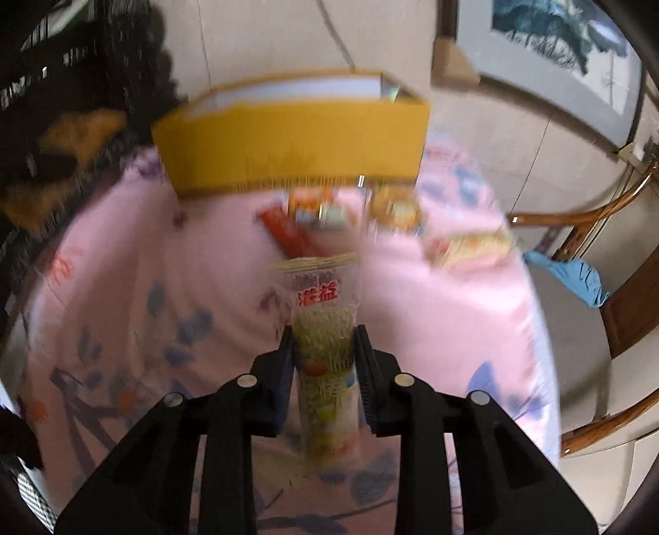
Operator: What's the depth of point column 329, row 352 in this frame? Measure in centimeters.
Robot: Looks like 10.8 cm.
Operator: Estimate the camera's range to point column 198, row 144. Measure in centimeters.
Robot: About 23.9 cm from the camera.
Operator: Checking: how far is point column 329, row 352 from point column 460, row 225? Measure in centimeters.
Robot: Straight line: 23.3 cm.
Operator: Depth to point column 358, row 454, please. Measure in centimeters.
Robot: Roughly 13.6 cm.
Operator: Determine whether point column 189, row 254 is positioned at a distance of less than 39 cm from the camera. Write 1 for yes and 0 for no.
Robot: 1
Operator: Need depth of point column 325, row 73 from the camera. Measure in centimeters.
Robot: Roughly 34.8 cm from the viewpoint.
